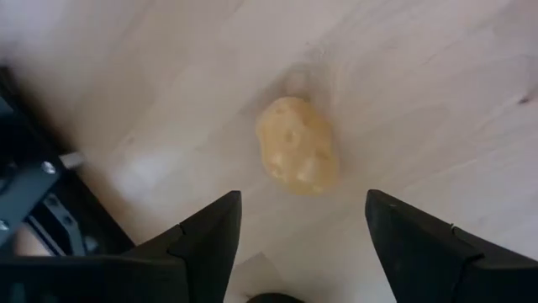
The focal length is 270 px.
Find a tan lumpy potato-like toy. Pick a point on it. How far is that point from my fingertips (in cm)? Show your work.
Where the fingertips would meet: pixel (296, 201), depth: about 11.0 cm
Tan lumpy potato-like toy: pixel (298, 156), depth: about 14.5 cm
Ahead = object depth - fingertip depth = 14.5 - 11.0 = 3.5 cm
Right of the fingertips: about 0.4 cm
Down from the fingertips: about -1.8 cm
Distance = sqrt(ahead^2 + right^2 + down^2) = sqrt(3.5^2 + 0.4^2 + (-1.8)^2) = 4.0 cm
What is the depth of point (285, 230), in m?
0.195
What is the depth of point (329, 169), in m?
0.153
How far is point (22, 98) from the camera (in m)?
0.223
